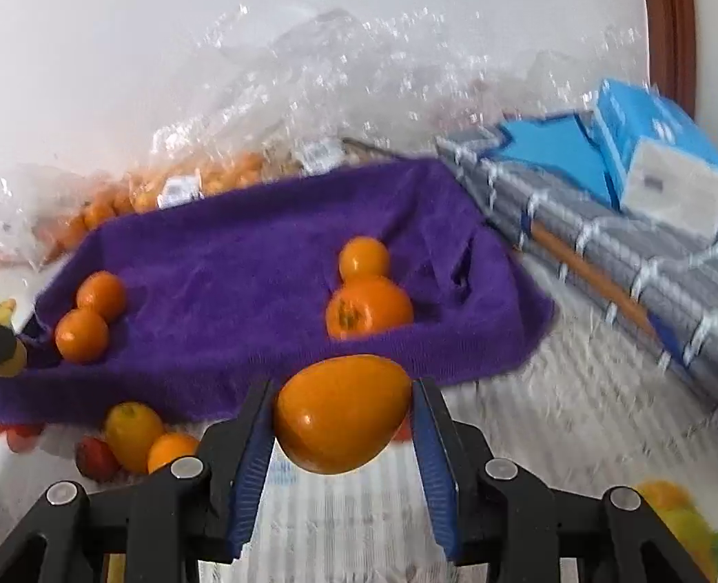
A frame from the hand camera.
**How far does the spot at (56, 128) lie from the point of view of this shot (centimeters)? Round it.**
Approximately 45 cm.

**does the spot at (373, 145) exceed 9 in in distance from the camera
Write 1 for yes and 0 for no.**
1

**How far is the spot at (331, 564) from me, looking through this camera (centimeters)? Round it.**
Approximately 14 cm.

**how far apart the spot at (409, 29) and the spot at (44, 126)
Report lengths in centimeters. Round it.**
Approximately 51 cm.

